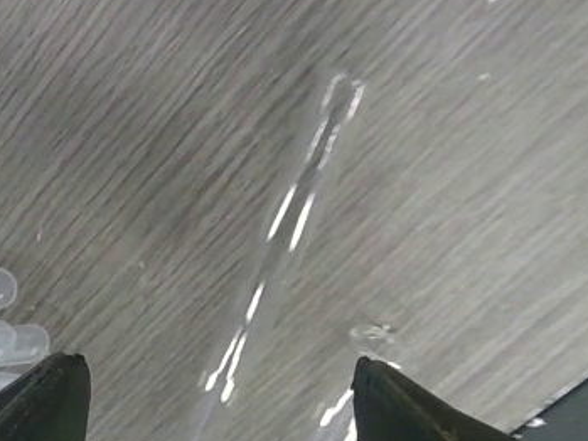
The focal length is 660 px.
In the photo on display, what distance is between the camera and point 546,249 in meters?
0.195

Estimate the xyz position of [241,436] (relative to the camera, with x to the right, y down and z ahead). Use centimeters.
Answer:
(-1.7, 7.1, 21.2)

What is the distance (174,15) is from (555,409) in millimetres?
165

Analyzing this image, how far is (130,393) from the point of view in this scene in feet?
0.673

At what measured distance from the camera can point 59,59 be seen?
173 millimetres

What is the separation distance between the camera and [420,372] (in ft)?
0.677

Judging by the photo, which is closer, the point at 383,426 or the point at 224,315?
the point at 383,426

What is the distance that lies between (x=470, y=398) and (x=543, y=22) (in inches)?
4.35

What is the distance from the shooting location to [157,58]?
0.174 m

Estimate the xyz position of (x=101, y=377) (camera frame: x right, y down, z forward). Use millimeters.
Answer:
(-61, 50, 203)

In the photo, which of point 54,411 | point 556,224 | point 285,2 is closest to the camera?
point 54,411

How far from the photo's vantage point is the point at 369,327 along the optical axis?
20.1 cm

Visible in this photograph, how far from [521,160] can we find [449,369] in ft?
0.218

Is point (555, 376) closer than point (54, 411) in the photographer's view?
No

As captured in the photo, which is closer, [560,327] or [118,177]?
[118,177]

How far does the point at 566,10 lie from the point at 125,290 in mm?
139

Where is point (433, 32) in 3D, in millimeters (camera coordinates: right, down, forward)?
(35, -47, 175)

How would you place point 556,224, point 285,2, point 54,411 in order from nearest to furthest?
point 54,411
point 285,2
point 556,224

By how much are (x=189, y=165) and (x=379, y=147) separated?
5.2 centimetres

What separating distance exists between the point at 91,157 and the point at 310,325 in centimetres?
8.1

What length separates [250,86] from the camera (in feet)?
0.581

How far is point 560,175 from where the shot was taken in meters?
0.189

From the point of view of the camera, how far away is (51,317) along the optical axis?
0.642 feet
